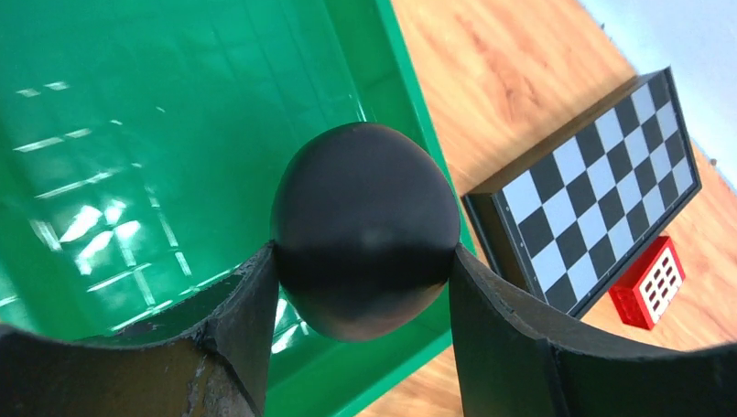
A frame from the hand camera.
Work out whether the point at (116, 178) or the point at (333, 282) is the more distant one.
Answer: the point at (116, 178)
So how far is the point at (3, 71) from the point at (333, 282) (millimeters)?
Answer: ~224 mm
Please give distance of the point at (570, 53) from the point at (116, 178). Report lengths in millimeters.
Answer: ~441 mm
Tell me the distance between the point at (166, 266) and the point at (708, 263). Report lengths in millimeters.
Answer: ~698 mm
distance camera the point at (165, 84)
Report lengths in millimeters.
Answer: ~244 mm
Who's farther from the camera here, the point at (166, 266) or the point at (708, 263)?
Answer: the point at (708, 263)
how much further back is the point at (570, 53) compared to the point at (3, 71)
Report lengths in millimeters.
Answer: ~213 mm
